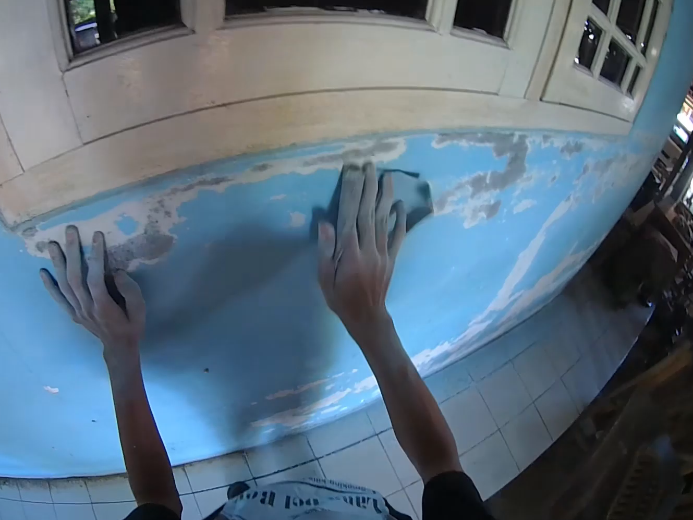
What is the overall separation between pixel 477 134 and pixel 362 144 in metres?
0.16

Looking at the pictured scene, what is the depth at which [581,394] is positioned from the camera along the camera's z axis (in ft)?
5.06

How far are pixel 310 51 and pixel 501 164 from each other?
0.32 meters

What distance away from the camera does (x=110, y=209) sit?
209 millimetres

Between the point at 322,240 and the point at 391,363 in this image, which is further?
the point at 391,363

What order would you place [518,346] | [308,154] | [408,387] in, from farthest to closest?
[518,346], [408,387], [308,154]

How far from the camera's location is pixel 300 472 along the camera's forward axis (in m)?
1.15

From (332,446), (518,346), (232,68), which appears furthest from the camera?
(518,346)

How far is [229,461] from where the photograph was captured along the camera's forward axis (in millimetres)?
1179

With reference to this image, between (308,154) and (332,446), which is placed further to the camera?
(332,446)

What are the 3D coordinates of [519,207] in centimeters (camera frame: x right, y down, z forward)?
(32.7, -9.7, 53.6)

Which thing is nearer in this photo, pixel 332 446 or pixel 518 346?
pixel 332 446

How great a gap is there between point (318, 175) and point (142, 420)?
0.36m

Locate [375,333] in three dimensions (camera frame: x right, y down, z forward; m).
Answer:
(0.032, 0.082, 0.349)

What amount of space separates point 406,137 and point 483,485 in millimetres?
1530

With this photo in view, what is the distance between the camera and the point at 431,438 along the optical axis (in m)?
0.34

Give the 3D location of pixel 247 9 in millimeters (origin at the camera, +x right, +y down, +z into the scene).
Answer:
(-65, -174, 164)

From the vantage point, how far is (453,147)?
336mm

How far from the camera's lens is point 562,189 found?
58.1 cm

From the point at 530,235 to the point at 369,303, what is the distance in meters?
0.54

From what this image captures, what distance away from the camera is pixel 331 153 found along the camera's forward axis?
0.28 meters

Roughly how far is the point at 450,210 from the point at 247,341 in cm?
36.2

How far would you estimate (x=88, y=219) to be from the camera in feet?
0.66
